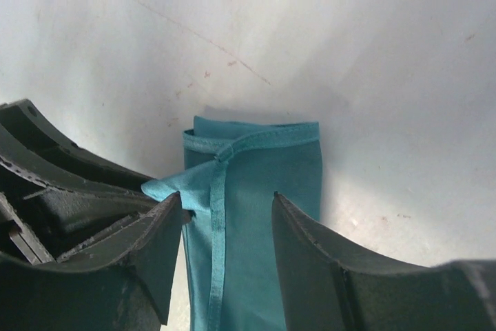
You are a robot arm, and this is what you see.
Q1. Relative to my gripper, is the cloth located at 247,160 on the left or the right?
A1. Right, that's it.

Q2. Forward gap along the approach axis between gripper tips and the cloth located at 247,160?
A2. Something like 0.031 m.

